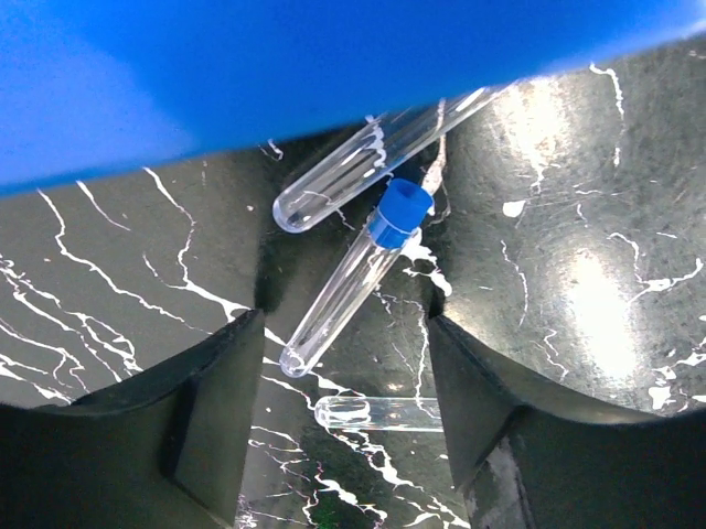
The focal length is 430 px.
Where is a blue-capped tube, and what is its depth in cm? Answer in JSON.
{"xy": [405, 203], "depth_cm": 11.2}
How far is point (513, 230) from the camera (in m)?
0.127
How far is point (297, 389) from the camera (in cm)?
17.7
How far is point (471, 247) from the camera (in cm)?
13.1
